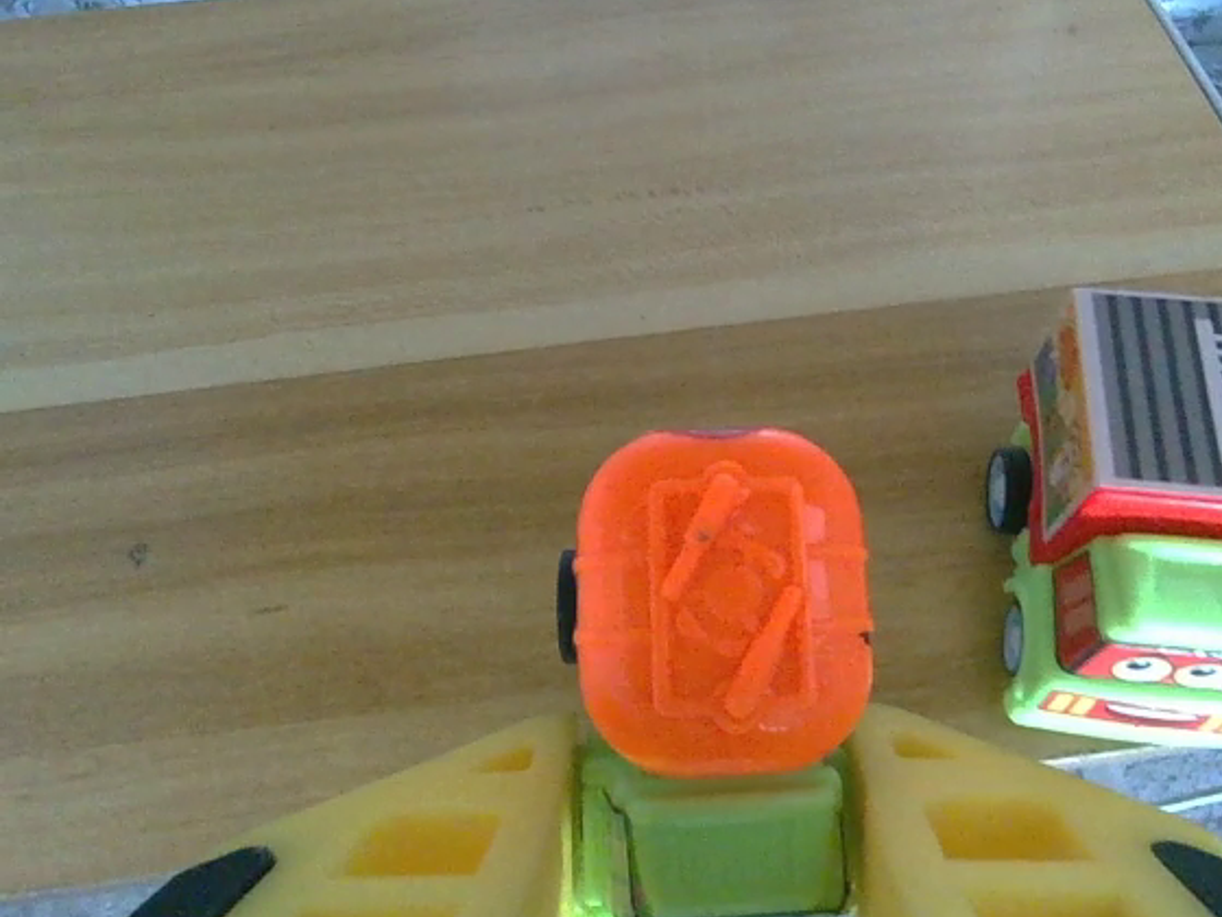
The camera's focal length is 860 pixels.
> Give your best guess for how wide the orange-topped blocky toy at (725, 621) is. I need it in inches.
1.0 inches
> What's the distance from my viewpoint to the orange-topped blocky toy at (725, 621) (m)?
0.071 metres
